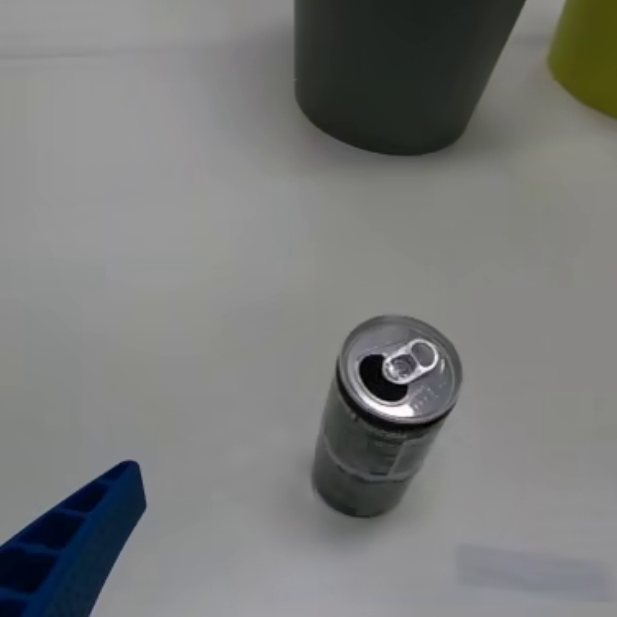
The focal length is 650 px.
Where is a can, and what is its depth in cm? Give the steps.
Position in the image: (388, 417)
Edge pixels: (329, 391), (432, 442)
Apparent size = sqrt((432 - 329)^2 + (442 - 391)^2) = 115 px
Physical size ≈ 4.9 cm
Distance from the camera = focal length * physical size / apparent size = 650 * 4.9 / 115 = 27.7 cm
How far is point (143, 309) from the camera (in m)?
0.384
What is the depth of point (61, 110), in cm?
47.9
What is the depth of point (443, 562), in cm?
32.5
